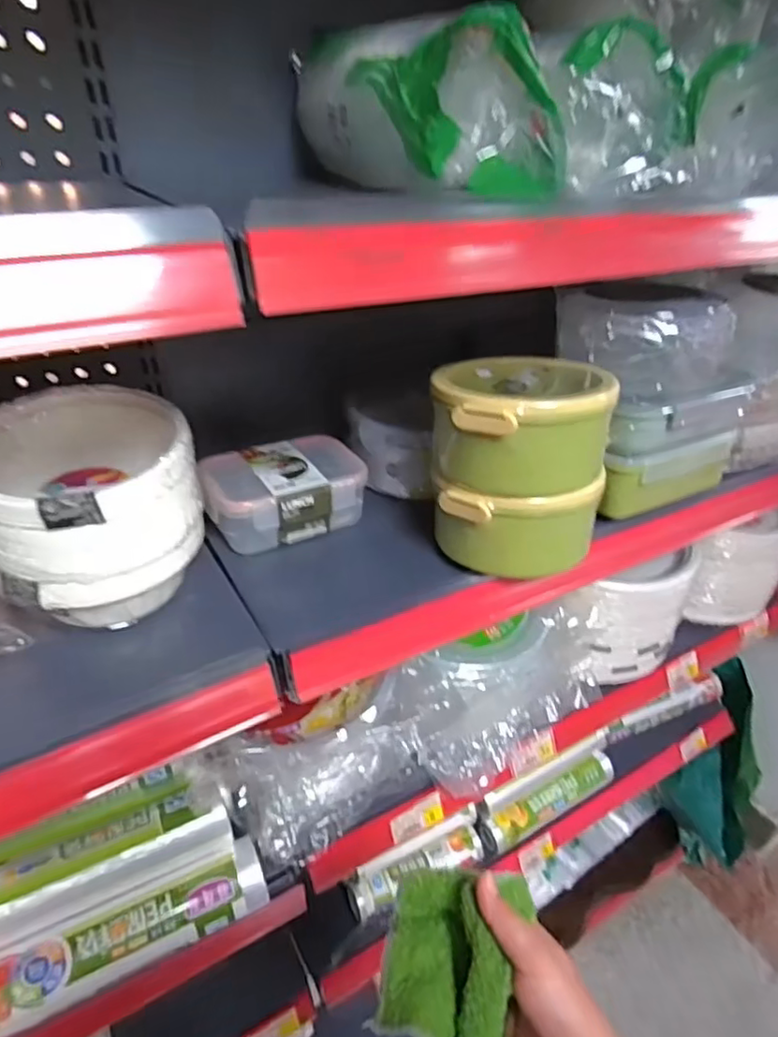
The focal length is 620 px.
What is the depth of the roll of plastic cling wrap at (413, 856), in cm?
87.5
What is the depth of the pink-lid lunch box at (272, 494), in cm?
61.2
